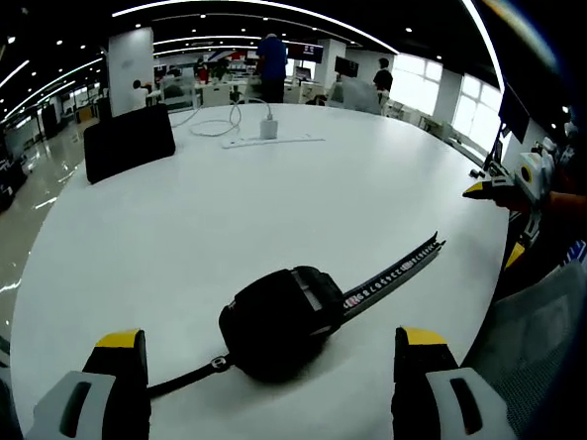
Which is closer to where the photo was taken from, the spot at <250, 235> or the spot at <140, 186>?
spot at <250, 235>
Distance from camera: which is greater, the spot at <256, 157> or the spot at <431, 286>?
spot at <256, 157>
Estimate depth: the spot at <275, 145>. [m]
0.497
